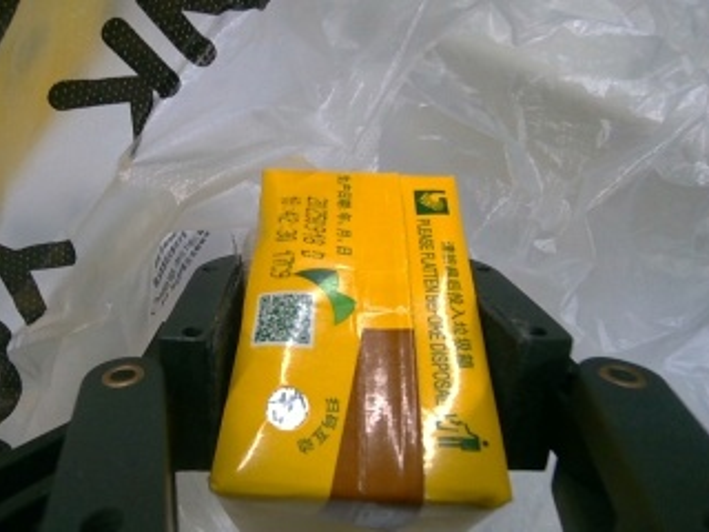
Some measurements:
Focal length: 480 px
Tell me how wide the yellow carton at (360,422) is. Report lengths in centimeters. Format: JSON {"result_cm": 4.1}
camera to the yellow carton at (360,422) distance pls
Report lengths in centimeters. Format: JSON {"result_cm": 7.3}
